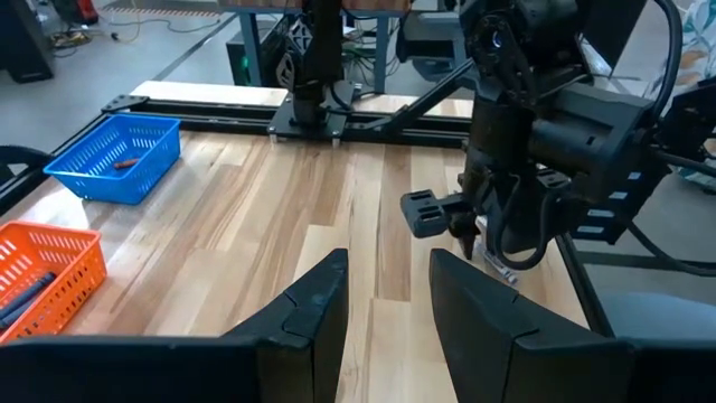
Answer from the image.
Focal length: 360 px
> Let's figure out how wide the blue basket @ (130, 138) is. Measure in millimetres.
Around 170 millimetres.
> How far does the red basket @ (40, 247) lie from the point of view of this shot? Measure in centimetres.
Around 40.3 centimetres.
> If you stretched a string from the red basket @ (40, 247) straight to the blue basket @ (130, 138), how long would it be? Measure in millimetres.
Around 240 millimetres.
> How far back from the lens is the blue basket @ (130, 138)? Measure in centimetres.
Around 58.4 centimetres.
